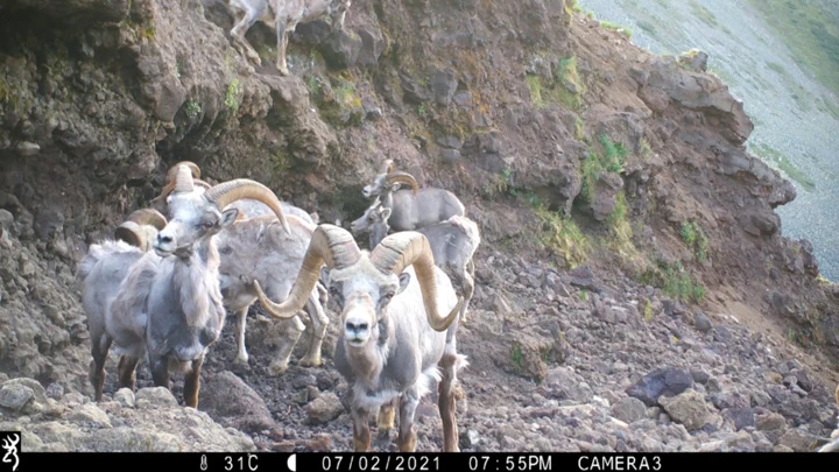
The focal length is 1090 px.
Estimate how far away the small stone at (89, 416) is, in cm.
766.0
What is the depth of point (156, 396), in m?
8.80
